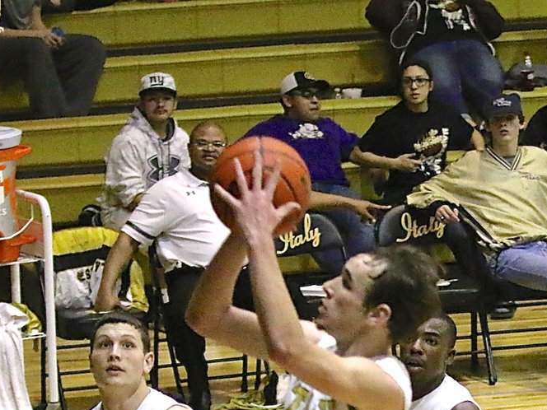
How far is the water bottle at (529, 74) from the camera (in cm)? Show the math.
Opposite edges: (525, 55), (532, 90)
True size ~ 24.8 cm
Size in the image = sqrt((532 - 525)**2 + (90 - 55)**2) = 36 px
Focal length ~ 3410 px
Depth = focal length * true size / size in the image = 3410 * 24.8 / 36 = 2349.1 cm
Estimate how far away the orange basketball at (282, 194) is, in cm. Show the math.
Opposite edges: (210, 185), (311, 185)
True size ~ 21.5 cm
Size in the image = 311 - 210 = 101 px
Depth = focal length * true size / size in the image = 3410 * 21.5 / 101 = 725.9 cm
